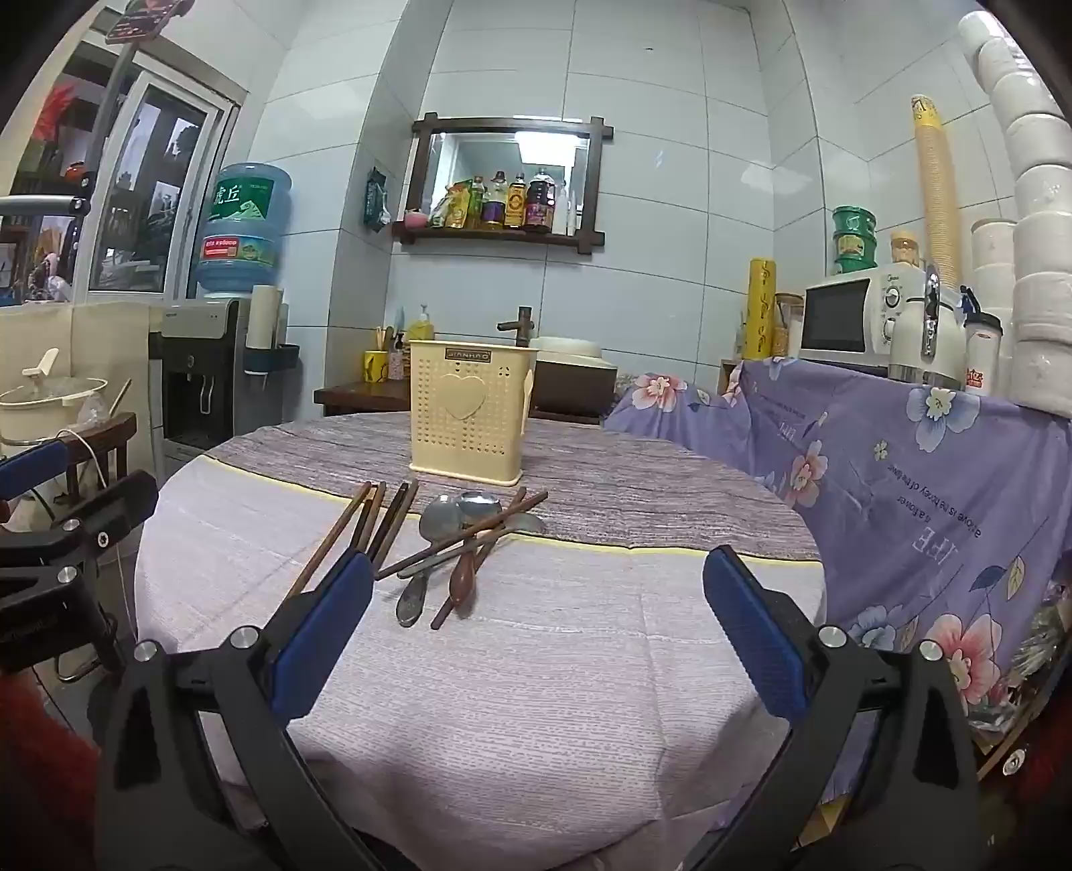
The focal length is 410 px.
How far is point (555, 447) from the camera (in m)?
0.66
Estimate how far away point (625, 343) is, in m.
1.45
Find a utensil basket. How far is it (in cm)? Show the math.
Location: (470, 391)
Edge pixels: (411, 405), (526, 417)
Apparent size = sqrt((526 - 411)^2 + (417 - 405)^2) = 116 px
Physical size: about 13.7 cm
Distance from the camera = focal length * physical size / apparent size = 410 * 13.7 / 116 = 48.4 cm
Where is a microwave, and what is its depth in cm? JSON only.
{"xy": [850, 313], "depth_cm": 78.2}
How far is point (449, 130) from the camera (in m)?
1.29
